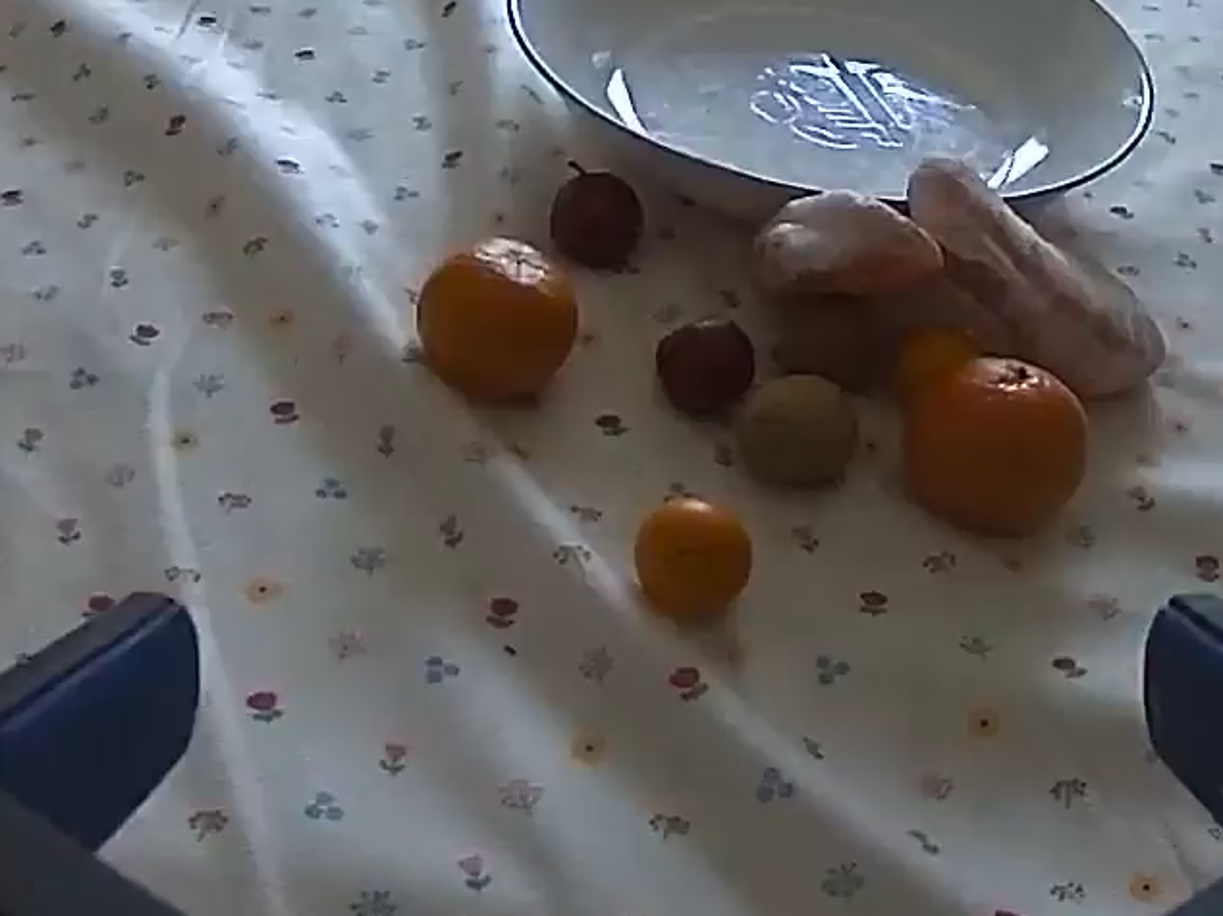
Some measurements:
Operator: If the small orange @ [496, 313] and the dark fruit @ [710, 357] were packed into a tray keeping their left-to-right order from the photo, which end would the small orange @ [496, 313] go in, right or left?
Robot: Left.
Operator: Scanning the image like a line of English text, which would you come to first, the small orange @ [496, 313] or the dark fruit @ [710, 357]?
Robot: The small orange.
